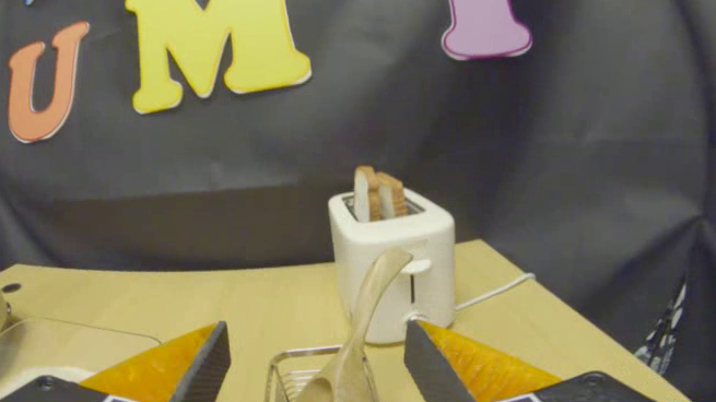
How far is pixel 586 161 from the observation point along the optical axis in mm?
544

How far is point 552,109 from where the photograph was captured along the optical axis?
531 mm

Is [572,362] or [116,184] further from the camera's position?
[116,184]

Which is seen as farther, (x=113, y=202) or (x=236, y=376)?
(x=113, y=202)

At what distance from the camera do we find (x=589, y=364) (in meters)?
0.282

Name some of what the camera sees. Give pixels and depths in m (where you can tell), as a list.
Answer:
- toaster [360, 240]: 0.345 m
- wooden spoon [349, 350]

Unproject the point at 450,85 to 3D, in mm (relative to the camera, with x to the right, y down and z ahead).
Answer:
(150, -203, 528)

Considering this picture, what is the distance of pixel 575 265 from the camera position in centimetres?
59.5

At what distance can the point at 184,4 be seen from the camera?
20.08 inches

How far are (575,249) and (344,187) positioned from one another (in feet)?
1.495

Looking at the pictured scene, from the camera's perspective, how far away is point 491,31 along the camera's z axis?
1.610ft

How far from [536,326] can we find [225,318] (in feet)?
1.352

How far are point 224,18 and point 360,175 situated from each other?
393mm

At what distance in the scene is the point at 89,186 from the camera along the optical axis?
0.592m

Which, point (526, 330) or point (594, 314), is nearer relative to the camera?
point (526, 330)

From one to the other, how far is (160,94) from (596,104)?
2.550 feet

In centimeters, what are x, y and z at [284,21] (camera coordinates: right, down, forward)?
(-11.0, -33.3, 51.1)

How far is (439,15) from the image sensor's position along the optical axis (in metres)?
0.489
